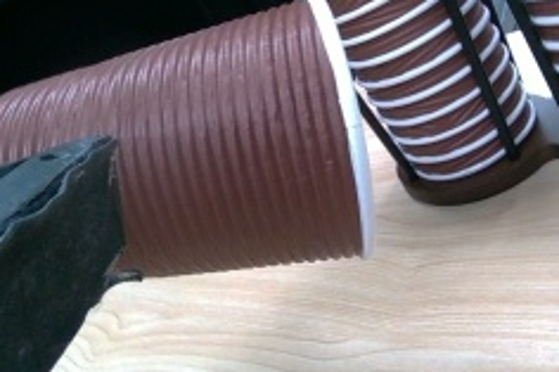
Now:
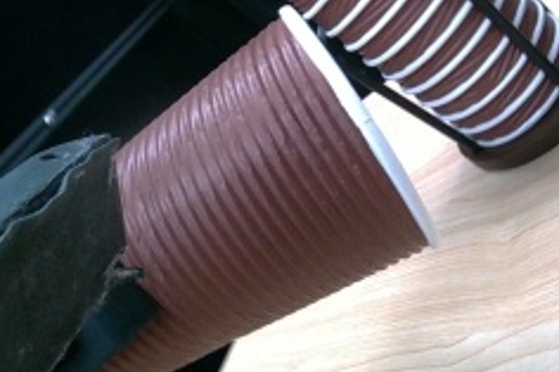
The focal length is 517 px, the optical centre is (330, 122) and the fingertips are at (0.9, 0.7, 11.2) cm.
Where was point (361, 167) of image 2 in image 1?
[335, 163]
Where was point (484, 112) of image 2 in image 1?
[433, 147]
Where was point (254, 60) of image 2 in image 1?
[271, 29]
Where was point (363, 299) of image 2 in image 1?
[260, 276]
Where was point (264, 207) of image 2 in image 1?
[232, 167]
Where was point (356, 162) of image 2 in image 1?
[332, 158]
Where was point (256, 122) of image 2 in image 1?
[255, 87]
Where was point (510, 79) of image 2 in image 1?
[467, 126]
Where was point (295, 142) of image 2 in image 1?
[284, 119]
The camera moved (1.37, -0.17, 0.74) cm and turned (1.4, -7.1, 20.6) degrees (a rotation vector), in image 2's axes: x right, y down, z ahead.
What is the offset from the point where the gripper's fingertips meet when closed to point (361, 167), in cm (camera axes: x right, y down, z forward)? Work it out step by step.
Match in image 1: (335, 163)
Lens distortion: small
Without the rotation = (335, 163) rotated by (-1.4, 7.1, -20.6) degrees = (415, 160)
Disparity in x = 415 - 361 = 54 px
Pixels from centre = 415 - 330 = 85 px
Depth = (focal length * move right - pixels from centre * move ahead) / disparity = (517 * 1.37 - 85 * 0.74) / 54 = (708.29 - 62.9) / 54 = 645.39 / 54 = 12.0 cm
Right of the camera = (x - centre x) * depth / focal length = (361 - 330) * 12.0 / 517 = 0.7 cm
Down from the camera = (y - centre y) * depth / focal length = (167 - 122) * 12.0 / 517 = 1.0 cm
Offset = (right, down, depth) - fingertips = (0.7, 1.0, 12.0) - (0.9, 0.7, 11.2) = (-0.2, 0.3, 0.8) cm
Is that point where the fingertips would close? maybe
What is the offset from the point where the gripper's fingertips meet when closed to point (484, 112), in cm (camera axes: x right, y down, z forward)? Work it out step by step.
Match in image 1: (433, 147)
Lens distortion: small
Without the rotation = (433, 147) rotated by (-1.4, 7.1, -20.6) degrees = (505, 110)
Disparity in x = 505 - 484 = 21 px
Pixels from centre = 505 - 330 = 175 px
Depth = (focal length * move right - pixels from centre * move ahead) / disparity = (517 * 1.37 - 175 * 0.74) / 21 = (708.29 - 129.5) / 21 = 578.79 / 21 = 27.6 cm
Right of the camera = (x - centre x) * depth / focal length = (484 - 330) * 27.6 / 517 = 8.2 cm
Down from the camera = (y - centre y) * depth / focal length = (112 - 122) * 27.6 / 517 = -0.5 cm
Offset = (right, down, depth) - fingertips = (8.2, -0.5, 27.6) - (0.9, 0.7, 11.2) = (7.3, -1.2, 16.4) cm
Is that point where the fingertips would close? no
